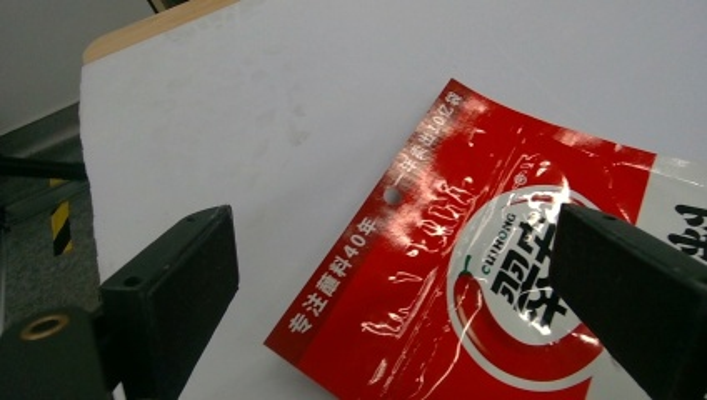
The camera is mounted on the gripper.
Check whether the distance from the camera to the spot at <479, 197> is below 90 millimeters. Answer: nope
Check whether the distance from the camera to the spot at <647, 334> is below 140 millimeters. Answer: yep
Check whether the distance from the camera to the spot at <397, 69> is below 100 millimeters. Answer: nope
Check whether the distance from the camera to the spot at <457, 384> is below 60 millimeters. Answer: nope
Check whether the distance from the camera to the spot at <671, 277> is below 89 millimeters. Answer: yep
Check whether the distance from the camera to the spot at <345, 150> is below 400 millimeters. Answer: yep
